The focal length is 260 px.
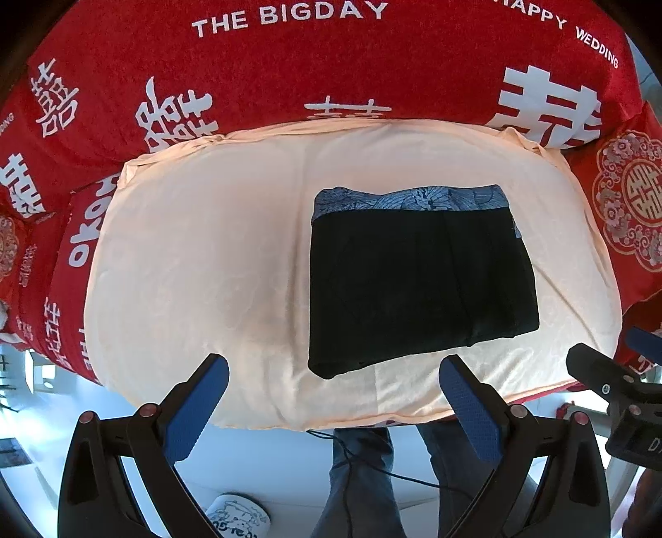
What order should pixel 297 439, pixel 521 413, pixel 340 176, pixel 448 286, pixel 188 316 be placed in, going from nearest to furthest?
pixel 521 413, pixel 448 286, pixel 188 316, pixel 340 176, pixel 297 439

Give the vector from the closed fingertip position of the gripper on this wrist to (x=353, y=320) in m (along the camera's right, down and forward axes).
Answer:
(0.021, 0.004, 0.124)

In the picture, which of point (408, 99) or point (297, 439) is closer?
point (408, 99)

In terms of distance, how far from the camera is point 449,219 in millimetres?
270

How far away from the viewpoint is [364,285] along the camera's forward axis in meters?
0.260

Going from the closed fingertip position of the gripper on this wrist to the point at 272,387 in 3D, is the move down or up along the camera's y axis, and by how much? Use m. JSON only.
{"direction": "down", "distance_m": 0.110}

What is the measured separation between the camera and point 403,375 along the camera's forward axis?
30.1 cm

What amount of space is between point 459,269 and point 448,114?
0.323m

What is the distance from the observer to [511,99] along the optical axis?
0.966 ft

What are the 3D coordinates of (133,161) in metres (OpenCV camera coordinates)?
(-0.449, -0.269, 0.395)

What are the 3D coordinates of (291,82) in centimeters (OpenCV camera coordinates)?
(-6.9, -32.1, 31.9)

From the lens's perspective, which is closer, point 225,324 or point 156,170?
point 225,324

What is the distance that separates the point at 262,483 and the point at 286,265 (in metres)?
0.819

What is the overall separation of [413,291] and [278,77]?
0.385 meters

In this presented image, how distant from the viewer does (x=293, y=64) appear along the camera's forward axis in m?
0.293

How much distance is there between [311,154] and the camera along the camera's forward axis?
410 mm

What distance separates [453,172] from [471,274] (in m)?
0.220

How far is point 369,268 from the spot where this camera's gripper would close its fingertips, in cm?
14.6

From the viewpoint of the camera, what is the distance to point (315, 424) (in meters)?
0.324

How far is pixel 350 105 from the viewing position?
1.153 feet

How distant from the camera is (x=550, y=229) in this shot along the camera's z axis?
1.077 ft

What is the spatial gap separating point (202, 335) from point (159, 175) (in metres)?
0.356

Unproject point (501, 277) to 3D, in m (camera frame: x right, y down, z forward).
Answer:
(0.189, -0.004, 0.243)

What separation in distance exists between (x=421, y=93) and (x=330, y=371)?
1.457 ft

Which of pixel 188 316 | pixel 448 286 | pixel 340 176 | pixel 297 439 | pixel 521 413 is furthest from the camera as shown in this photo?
pixel 297 439

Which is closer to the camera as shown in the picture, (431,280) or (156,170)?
(431,280)

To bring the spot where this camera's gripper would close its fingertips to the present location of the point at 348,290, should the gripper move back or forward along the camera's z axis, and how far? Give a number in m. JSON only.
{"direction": "forward", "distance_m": 0.130}
